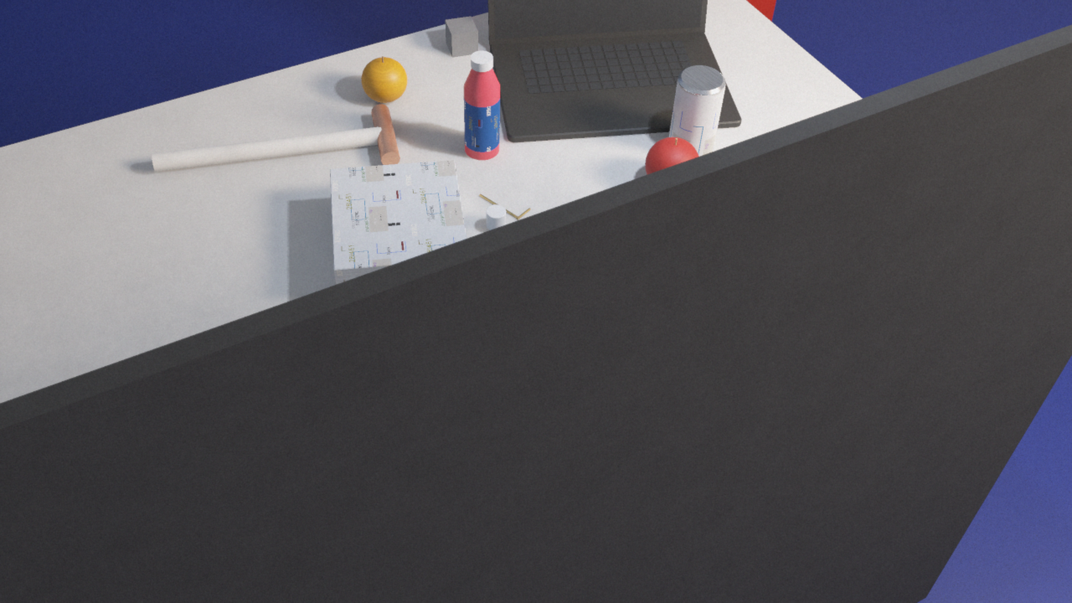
the block at (x=461, y=36) z distance from camera (metres) ... 1.74
the laptop at (x=596, y=65) depth (from camera) (metres) ... 1.74
the spot at pixel (x=394, y=134) camera range (metres) ... 1.61
the spot at pixel (x=612, y=51) vs the spot at pixel (x=523, y=585) depth delta (metres) ... 0.60
farther target (the can at (x=698, y=106), the spot at pixel (x=848, y=303)) ... can at (x=698, y=106)
the box at (x=392, y=214) observed depth (metres) ... 1.43
the spot at pixel (x=500, y=63) z-depth (metres) ... 1.73
direct distance the laptop at (x=596, y=65)–the block at (x=461, y=36) (metres) ... 0.21
